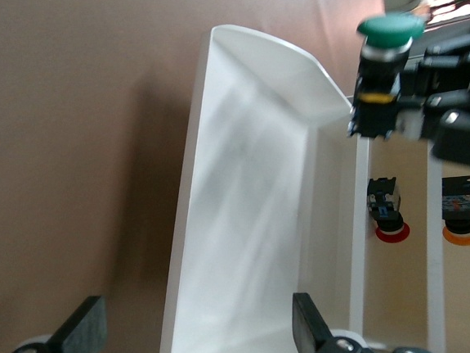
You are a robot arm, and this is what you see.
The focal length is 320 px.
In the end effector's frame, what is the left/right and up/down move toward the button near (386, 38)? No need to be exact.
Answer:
The gripper should go 12 cm right and 15 cm up.
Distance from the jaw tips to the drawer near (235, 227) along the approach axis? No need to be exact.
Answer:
Roughly 12 cm ahead of the tips.
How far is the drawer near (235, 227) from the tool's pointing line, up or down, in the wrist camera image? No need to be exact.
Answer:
Move 1 cm up.
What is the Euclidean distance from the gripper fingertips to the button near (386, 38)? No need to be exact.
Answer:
I'd put it at 20 cm.
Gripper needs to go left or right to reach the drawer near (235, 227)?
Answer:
Right, that's it.
